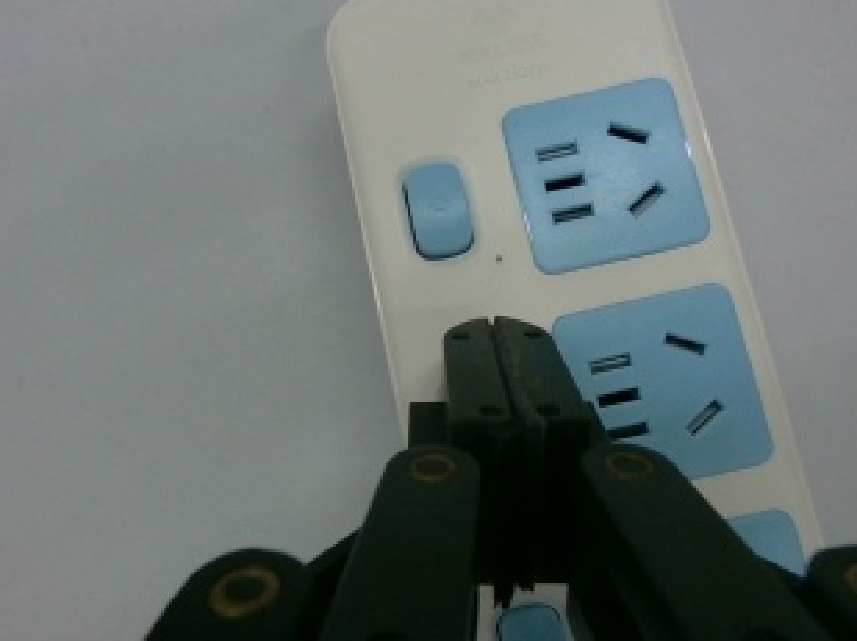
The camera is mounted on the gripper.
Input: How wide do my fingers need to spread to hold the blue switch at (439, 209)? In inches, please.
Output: ~0.5 inches
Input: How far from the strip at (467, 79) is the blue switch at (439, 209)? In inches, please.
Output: ~1.1 inches
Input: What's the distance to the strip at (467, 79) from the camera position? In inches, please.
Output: ~4.7 inches
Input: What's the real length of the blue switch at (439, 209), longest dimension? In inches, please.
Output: ~0.7 inches
